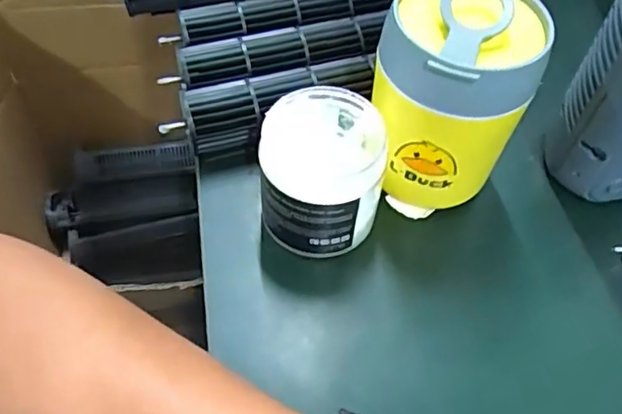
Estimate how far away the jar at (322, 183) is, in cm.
35.3
